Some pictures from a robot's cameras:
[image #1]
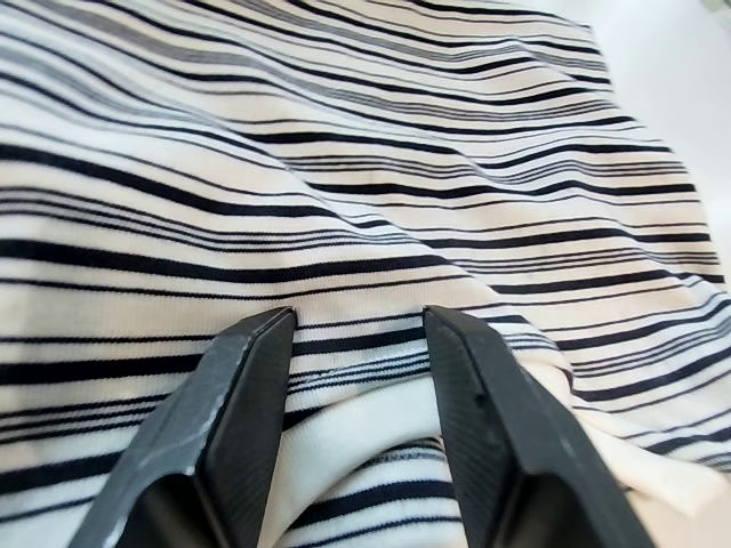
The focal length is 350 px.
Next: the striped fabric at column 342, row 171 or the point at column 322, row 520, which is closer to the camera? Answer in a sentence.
Comparing the striped fabric at column 342, row 171 and the point at column 322, row 520, the smaller distance from the camera belongs to the point at column 322, row 520.
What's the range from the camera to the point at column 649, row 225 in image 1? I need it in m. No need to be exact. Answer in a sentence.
Along the camera's viewing axis, the point at column 649, row 225 in image 1 is 0.16 metres out.
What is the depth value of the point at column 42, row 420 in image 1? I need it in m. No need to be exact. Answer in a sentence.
In camera coordinates, the point at column 42, row 420 in image 1 has a depth of 0.07 metres.
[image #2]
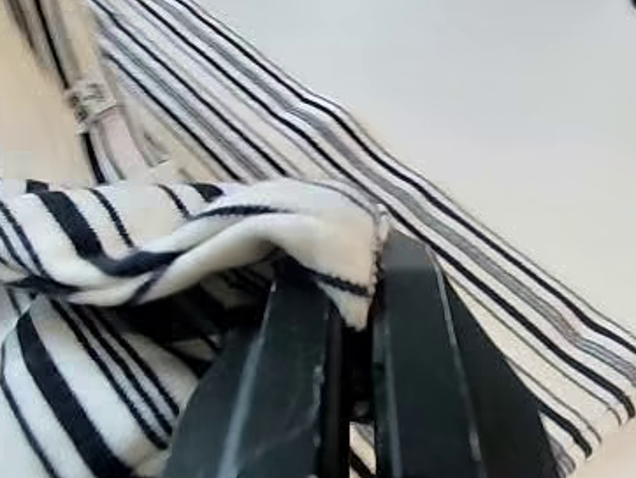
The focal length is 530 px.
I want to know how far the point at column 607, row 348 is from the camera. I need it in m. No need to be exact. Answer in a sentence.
In camera coordinates, the point at column 607, row 348 has a depth of 0.18 metres.
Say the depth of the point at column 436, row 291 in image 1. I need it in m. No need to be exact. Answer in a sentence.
From where the picture was taken, the point at column 436, row 291 in image 1 is about 0.11 metres away.
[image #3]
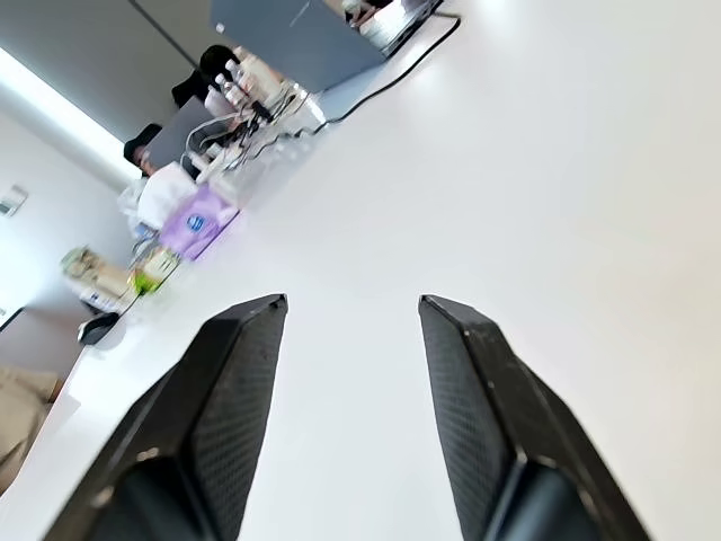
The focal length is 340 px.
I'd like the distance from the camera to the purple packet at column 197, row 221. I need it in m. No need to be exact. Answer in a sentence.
The purple packet at column 197, row 221 appears at a camera distance of 0.55 metres.
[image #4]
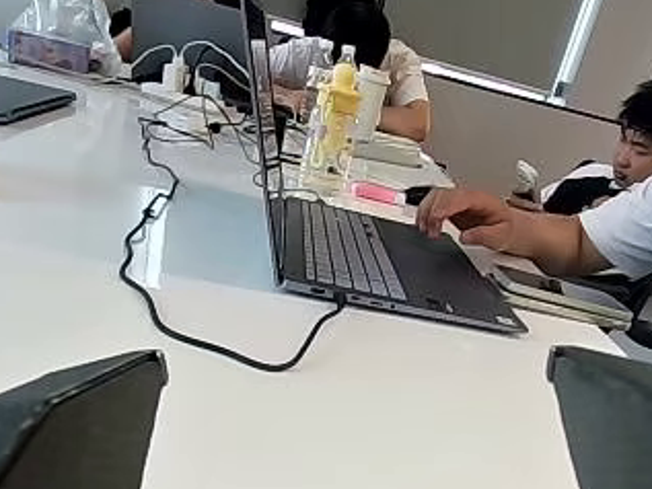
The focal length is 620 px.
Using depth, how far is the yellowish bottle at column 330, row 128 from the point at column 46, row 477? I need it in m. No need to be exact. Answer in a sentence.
The actual distance between the yellowish bottle at column 330, row 128 and the point at column 46, row 477 is close to 0.97 metres.
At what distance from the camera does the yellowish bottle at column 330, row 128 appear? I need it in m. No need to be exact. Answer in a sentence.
Along the camera's viewing axis, the yellowish bottle at column 330, row 128 is 1.01 metres out.
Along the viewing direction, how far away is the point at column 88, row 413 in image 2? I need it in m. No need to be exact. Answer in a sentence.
From where the picture was taken, the point at column 88, row 413 in image 2 is about 0.09 metres away.
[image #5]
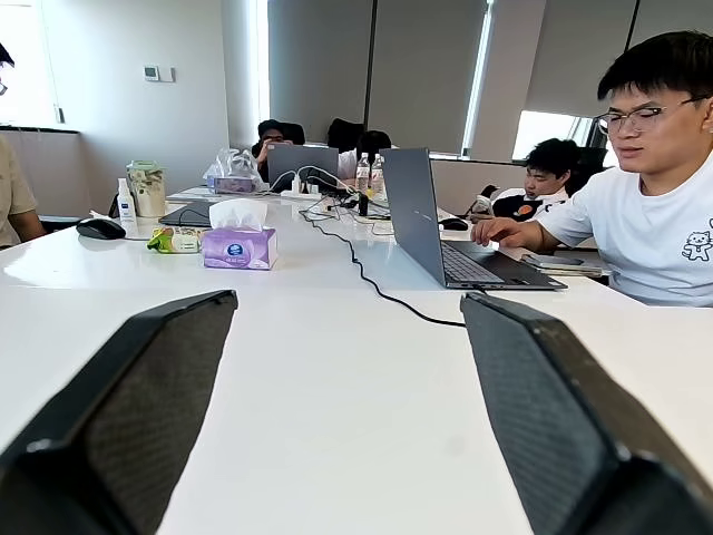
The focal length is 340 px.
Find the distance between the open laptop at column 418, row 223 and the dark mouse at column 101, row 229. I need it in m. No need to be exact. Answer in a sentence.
The estimated distance from the dark mouse at column 101, row 229 to the open laptop at column 418, row 223 is 0.69 metres.
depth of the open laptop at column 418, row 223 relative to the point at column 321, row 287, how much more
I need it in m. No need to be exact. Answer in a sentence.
Seen from the camera, the open laptop at column 418, row 223 lies further off than the point at column 321, row 287 by about 0.10 metres.
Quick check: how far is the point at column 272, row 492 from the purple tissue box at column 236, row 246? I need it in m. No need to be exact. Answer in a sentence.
The Euclidean distance from the point at column 272, row 492 to the purple tissue box at column 236, row 246 measures 0.46 metres.
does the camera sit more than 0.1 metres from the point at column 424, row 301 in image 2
No
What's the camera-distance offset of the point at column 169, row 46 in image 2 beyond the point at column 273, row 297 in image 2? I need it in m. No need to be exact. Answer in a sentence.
Along the optical axis, the point at column 169, row 46 in image 2 is offset behind the point at column 273, row 297 in image 2 by 0.22 metres.
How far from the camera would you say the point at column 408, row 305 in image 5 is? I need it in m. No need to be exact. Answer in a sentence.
Along the camera's viewing axis, the point at column 408, row 305 in image 5 is 0.53 metres out.
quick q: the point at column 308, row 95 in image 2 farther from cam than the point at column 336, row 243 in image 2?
Yes
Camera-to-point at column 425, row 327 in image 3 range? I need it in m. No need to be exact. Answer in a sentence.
Seen from the camera, the point at column 425, row 327 in image 3 lies at a depth of 0.10 metres.
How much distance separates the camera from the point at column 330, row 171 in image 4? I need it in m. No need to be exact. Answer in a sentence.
Relative to the camera, the point at column 330, row 171 in image 4 sits at a depth of 1.04 metres.
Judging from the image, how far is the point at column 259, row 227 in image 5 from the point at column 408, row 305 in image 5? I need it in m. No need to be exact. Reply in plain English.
Straight-line distance, the point at column 259, row 227 in image 5 to the point at column 408, row 305 in image 5: 0.32 metres.
